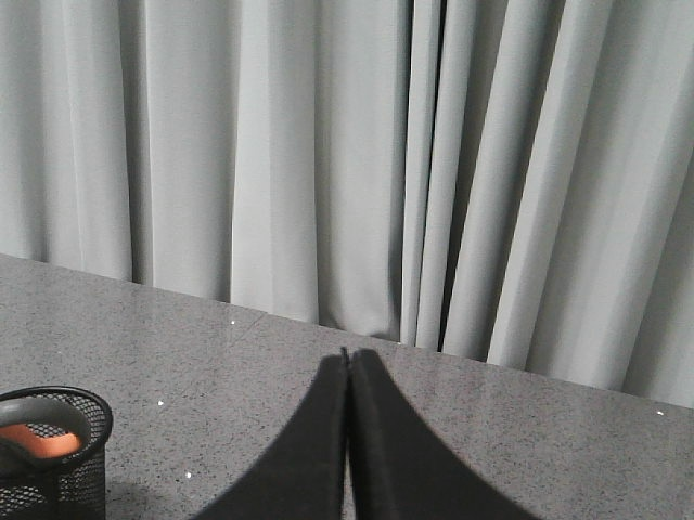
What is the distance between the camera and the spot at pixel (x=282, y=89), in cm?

around 65.2 cm

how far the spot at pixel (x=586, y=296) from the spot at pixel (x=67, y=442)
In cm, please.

around 60.0 cm

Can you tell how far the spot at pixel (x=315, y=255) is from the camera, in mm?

around 735 mm

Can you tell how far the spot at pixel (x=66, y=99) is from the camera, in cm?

around 74.6 cm

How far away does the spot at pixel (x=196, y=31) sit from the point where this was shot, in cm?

around 67.3 cm

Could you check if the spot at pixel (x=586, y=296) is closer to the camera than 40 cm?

no

